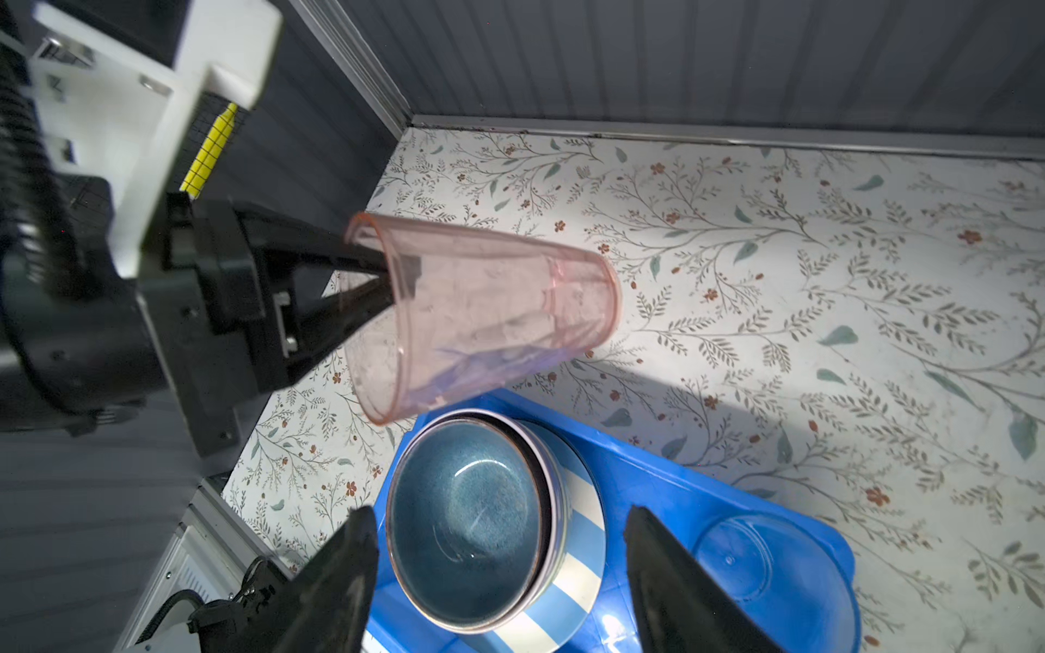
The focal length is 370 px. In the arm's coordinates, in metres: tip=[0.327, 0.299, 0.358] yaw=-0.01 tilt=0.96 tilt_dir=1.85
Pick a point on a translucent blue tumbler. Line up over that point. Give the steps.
Translucent blue tumbler: at (735, 559)
Spot straight below the gripper: (623, 505)
Error right in the image ≈ 0.091 m
Error up in the image ≈ -0.042 m
Image right, in the arm's axes = (cos(yaw), sin(yaw)) = (cos(-0.01), sin(-0.01)) = (1.000, -0.010)
Image up, in the arm's axes = (-sin(yaw), cos(yaw)) = (0.010, 1.000)
Move = error right · image right + error up · image up = 0.091 · (1.000, -0.010) + (-0.042) · (0.010, 1.000) = (0.091, -0.043) m
Goal = tip + move = (0.327, 0.299) + (0.091, -0.043) = (0.418, 0.256) m
Length of the move = √(0.091² + (-0.043)²) = 0.101 m
Lined up to begin with (within 0.02 m)? 0.101 ≥ 0.02, so no
